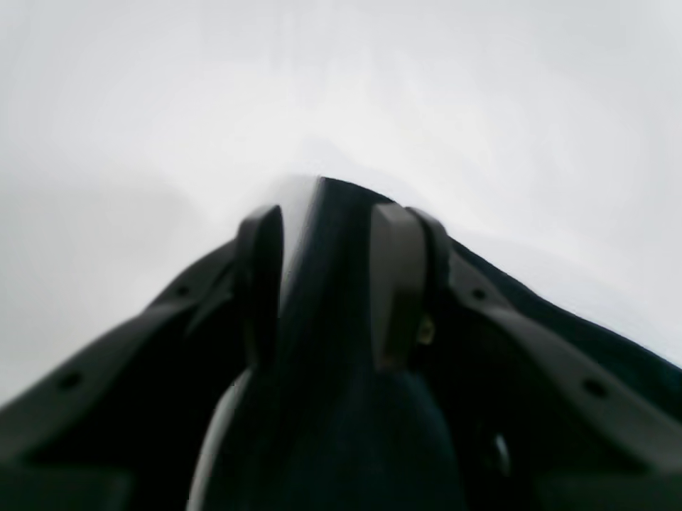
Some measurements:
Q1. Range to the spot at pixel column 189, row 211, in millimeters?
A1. 188 mm.

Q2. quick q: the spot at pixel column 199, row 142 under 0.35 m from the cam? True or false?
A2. True.

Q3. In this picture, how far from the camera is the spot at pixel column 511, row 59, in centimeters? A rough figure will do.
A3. 22 cm.

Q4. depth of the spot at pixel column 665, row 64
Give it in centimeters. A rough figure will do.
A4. 22 cm.

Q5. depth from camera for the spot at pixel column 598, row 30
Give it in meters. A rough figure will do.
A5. 0.23 m.

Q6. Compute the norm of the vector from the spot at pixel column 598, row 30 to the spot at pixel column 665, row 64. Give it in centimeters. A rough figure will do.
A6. 4 cm.

